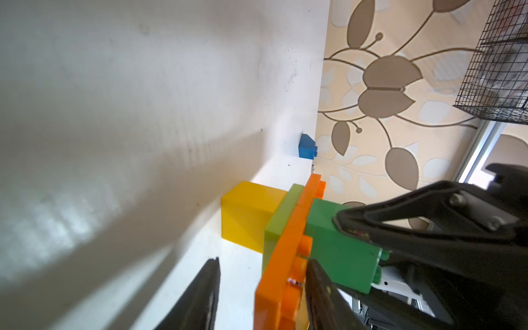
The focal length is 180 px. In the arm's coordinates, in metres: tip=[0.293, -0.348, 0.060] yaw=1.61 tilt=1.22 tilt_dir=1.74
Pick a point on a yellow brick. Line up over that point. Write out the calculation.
Yellow brick: pixel (245, 214)
Going straight down, the gripper lands at: (198, 247)
Error right in the image ≈ 0.024 m
Error up in the image ≈ 0.010 m
Image right, in the arm's axes = (cos(yaw), sin(yaw)) = (cos(1.61), sin(1.61)) = (-0.039, 0.999)
Image up, in the arm's axes = (-sin(yaw), cos(yaw)) = (-0.999, -0.039)
Move = error right · image right + error up · image up = 0.024 · (-0.039, 0.999) + 0.010 · (-0.999, -0.039) = (-0.011, 0.024) m
New position = tip + move = (0.293, -0.348) + (-0.011, 0.024) = (0.282, -0.324) m
Distance to move = √((-0.011)² + 0.024²) = 0.026 m
Lined up to begin with (within 0.02 m)? 0.026 ≥ 0.02, so no
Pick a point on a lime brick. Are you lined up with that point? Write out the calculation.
Lime brick: pixel (278, 225)
Going straight down, the gripper lands at: (198, 247)
Error right in the image ≈ 0.014 m
Error up in the image ≈ 0.015 m
Image right, in the arm's axes = (cos(yaw), sin(yaw)) = (cos(1.61), sin(1.61)) = (-0.039, 0.999)
Image up, in the arm's axes = (-sin(yaw), cos(yaw)) = (-0.999, -0.039)
Move = error right · image right + error up · image up = 0.014 · (-0.039, 0.999) + 0.015 · (-0.999, -0.039) = (-0.016, 0.013) m
New position = tip + move = (0.293, -0.348) + (-0.016, 0.013) = (0.277, -0.335) m
Distance to move = √((-0.016)² + 0.013²) = 0.021 m
Lined up (within 0.02 m)? 0.021 ≥ 0.02, so no
